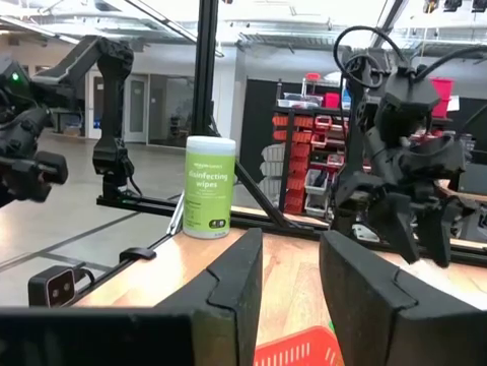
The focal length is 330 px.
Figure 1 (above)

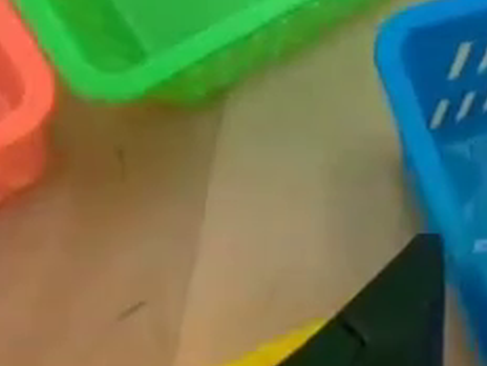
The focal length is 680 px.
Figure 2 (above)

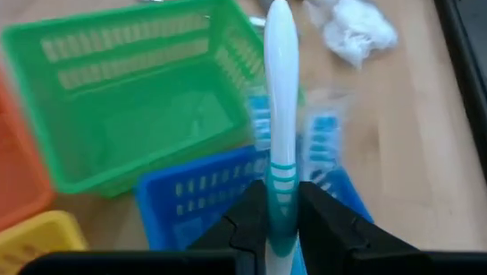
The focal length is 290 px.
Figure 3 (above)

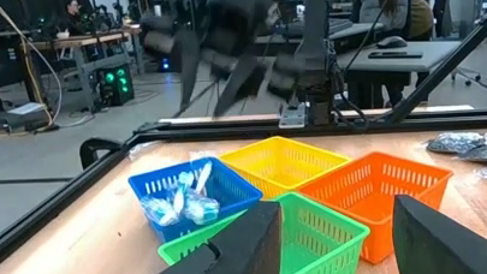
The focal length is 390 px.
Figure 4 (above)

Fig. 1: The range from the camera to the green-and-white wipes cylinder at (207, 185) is 68.4 cm.
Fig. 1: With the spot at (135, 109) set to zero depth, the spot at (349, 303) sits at -540.2 cm.
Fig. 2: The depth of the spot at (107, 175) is 17.2 cm.
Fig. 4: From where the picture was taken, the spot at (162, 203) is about 39.8 cm away.
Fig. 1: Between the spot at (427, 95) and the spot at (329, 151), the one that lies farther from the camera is the spot at (329, 151).
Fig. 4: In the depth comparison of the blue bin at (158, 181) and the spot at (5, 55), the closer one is the blue bin at (158, 181).
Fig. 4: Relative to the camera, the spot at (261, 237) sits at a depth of 7.8 cm.
